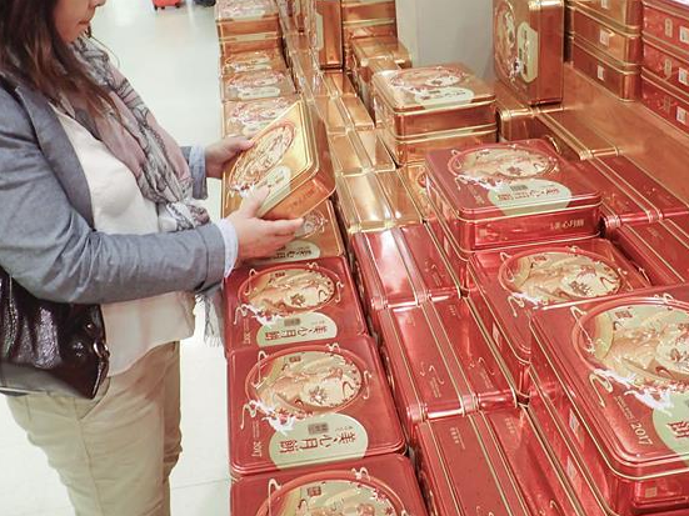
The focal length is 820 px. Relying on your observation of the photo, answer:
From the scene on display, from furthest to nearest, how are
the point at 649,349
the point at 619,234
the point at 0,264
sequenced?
1. the point at 619,234
2. the point at 0,264
3. the point at 649,349

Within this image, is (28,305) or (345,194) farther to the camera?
(345,194)

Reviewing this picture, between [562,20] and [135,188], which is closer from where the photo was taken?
[135,188]

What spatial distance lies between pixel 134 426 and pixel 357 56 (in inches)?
58.0

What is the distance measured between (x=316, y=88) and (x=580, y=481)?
192 centimetres

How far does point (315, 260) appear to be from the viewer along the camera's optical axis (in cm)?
164

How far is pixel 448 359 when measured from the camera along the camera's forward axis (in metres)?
1.32

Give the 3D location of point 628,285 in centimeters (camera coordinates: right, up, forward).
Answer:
(45, -4, 127)

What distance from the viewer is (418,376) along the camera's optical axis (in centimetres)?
128

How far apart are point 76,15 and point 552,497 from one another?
2.95 feet

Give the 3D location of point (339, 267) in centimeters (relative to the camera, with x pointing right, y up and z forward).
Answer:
(-1, -2, 162)

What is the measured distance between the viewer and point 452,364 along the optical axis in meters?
1.31

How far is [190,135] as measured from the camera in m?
4.70

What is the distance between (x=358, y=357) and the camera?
1353 millimetres

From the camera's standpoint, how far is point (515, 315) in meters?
1.22

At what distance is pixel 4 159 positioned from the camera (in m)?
1.07

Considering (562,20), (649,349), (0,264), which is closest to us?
(649,349)

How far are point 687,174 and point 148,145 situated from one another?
3.04 ft

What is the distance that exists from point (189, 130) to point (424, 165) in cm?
326

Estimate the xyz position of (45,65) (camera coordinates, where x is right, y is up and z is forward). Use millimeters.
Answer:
(-403, 260, 1111)

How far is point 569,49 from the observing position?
181 centimetres

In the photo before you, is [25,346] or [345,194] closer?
[25,346]

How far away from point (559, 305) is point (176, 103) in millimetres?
4566
